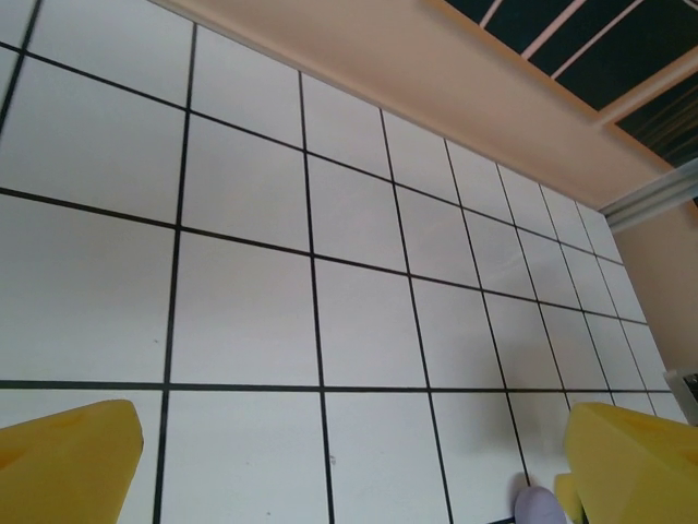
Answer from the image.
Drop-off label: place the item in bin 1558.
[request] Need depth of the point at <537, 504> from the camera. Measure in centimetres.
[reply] 34 cm
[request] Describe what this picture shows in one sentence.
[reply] A white tiled surface with dark grout lines is seen between two yellow gripper fingers, with a rounded lilac object near the bottom right and a beige wall with dark panes at the top right.
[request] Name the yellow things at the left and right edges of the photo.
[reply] Gripper fingers
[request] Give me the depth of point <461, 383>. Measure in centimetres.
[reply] 37 cm
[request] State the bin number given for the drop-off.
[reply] The item should go in bin 1558.
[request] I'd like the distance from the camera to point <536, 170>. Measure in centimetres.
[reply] 65 cm
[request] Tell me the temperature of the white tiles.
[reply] I can't tell the temperature of the tiles from a photo.
